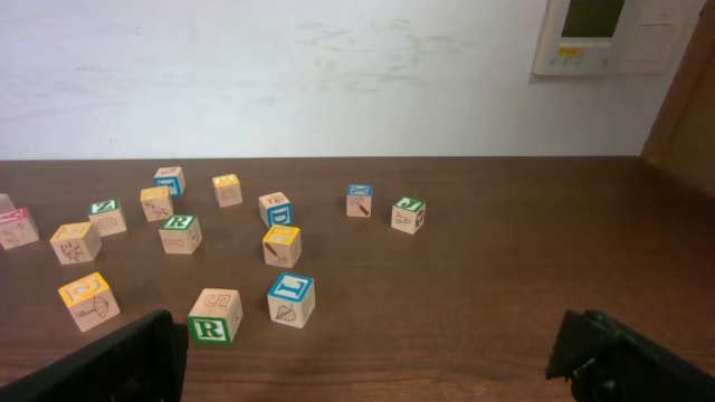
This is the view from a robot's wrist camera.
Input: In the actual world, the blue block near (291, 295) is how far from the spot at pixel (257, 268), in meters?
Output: about 0.089 m
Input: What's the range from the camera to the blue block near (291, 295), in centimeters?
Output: about 29.8 cm
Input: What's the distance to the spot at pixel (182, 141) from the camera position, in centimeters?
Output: about 60.5 cm
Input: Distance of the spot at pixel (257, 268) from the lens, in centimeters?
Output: about 37.3 cm
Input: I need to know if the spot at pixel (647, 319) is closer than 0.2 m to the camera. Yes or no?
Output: no
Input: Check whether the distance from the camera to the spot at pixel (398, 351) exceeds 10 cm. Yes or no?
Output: yes
